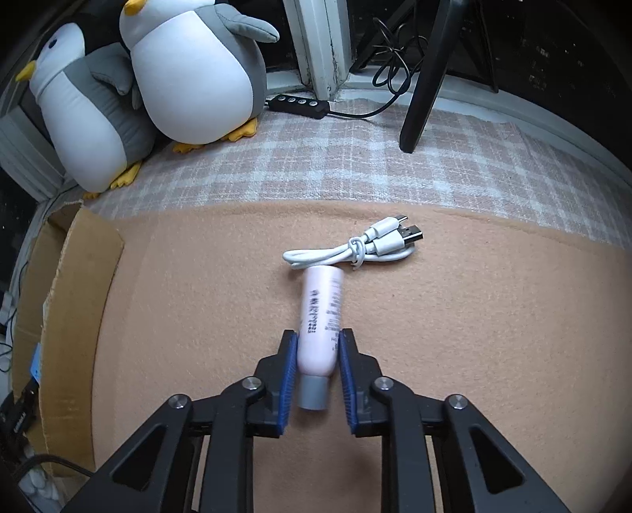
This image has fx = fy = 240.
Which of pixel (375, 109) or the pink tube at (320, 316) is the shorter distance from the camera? pink tube at (320, 316)
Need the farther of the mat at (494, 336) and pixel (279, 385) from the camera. mat at (494, 336)
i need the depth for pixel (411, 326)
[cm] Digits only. 12.5
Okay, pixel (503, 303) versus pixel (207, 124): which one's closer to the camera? pixel (503, 303)
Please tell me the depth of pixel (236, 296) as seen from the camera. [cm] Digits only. 14.5
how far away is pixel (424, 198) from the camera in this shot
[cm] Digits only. 15.5
